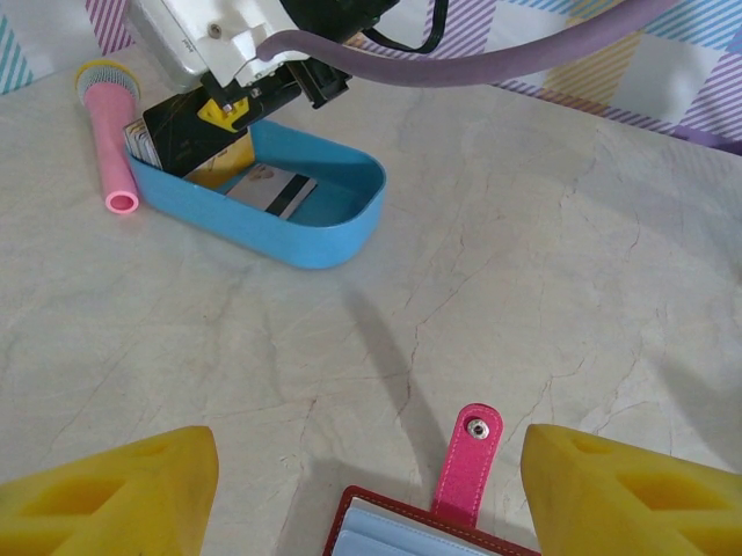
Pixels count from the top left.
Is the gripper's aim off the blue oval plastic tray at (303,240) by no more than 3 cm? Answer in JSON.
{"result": false}

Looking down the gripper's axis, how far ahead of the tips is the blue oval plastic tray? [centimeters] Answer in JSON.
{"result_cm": 20.1}

